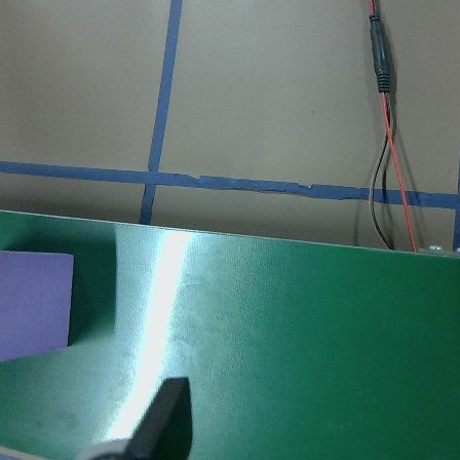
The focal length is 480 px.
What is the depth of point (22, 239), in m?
0.316
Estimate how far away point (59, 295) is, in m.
0.291
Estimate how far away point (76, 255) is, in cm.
30.4
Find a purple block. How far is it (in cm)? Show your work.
Position in the image: (20, 306)
Opposite edges: (20, 252), (20, 356)
Size in pixels = 356 - 252 = 104 px
Physical size: about 5.9 cm
Distance = focal length * physical size / size in pixels = 480 * 5.9 / 104 = 27.2 cm
